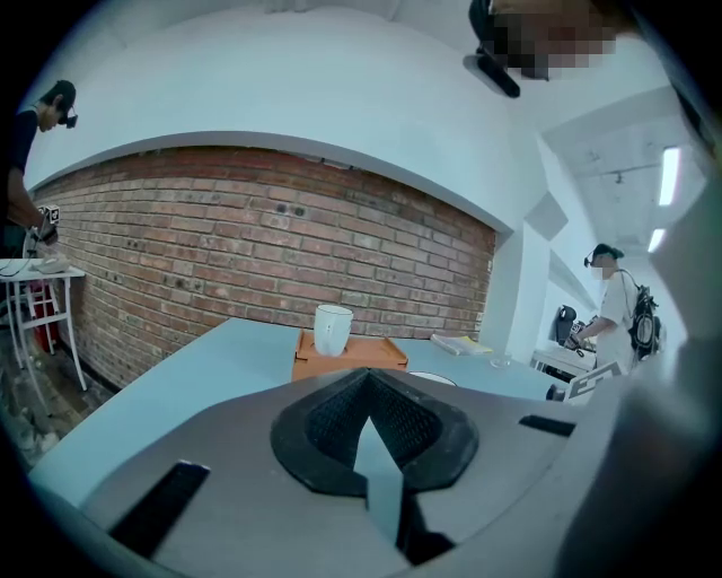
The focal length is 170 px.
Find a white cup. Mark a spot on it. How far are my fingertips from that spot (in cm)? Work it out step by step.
Where the fingertips would meet: at (375, 365), depth ≈ 11.0 cm
White cup: at (333, 331), depth ≈ 30.9 cm
Ahead = object depth − fingertip depth = 30.9 − 11.0 = 19.9 cm
Right of the fingertips ≈ -6.4 cm
Down from the fingertips ≈ 2.8 cm
Total distance = √(ahead² + right² + down²) = √(19.9² + (-6.4)² + 2.8²) = 21.1 cm
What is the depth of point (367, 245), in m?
0.67
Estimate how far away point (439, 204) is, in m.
0.74
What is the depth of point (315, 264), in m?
0.62
